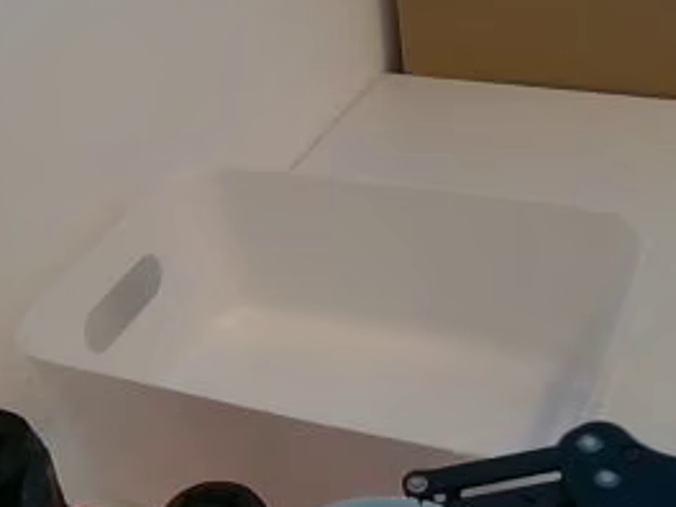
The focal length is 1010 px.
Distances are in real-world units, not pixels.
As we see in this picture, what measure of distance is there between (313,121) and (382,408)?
0.354m

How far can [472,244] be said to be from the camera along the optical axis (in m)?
0.596

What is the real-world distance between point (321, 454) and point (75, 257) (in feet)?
0.858

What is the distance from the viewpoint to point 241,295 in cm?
68.9

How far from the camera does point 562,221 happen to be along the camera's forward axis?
56.2 cm

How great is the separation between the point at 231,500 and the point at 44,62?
33.9 centimetres

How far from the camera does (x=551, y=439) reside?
0.569 m

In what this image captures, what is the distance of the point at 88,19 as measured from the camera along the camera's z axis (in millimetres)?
617

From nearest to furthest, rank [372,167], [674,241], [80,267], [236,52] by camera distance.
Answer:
[80,267] → [674,241] → [236,52] → [372,167]

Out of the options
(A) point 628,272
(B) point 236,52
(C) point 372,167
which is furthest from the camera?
(C) point 372,167

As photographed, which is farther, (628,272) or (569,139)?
(569,139)

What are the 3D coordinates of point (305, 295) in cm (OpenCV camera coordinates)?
(-2.1, 2.8, 67.1)

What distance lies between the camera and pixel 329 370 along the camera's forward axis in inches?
25.32

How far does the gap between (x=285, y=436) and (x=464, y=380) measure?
0.621ft

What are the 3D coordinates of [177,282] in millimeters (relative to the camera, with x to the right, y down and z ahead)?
(-103, 19, 653)

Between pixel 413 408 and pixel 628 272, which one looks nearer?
pixel 628 272

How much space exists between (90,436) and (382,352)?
19.9cm

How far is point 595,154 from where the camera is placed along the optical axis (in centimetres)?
82.8

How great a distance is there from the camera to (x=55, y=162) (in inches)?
24.10

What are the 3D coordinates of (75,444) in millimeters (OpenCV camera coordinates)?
(-158, 115, 609)

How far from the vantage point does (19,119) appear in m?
0.580

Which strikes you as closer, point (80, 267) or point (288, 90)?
point (80, 267)

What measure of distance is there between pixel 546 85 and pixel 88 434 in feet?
1.882
